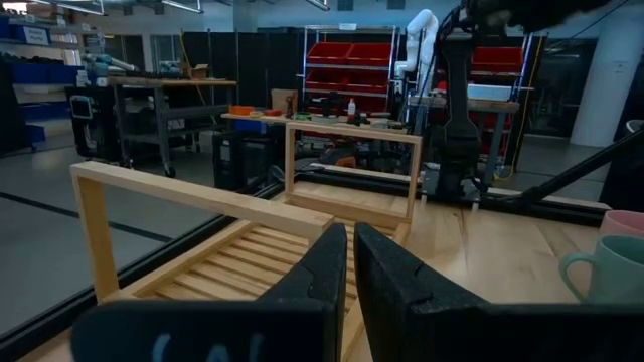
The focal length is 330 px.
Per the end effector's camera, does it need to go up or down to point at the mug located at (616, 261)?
Direction: down.

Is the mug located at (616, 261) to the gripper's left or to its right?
The mug located at (616, 261)? right.

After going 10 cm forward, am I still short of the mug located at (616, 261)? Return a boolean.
True

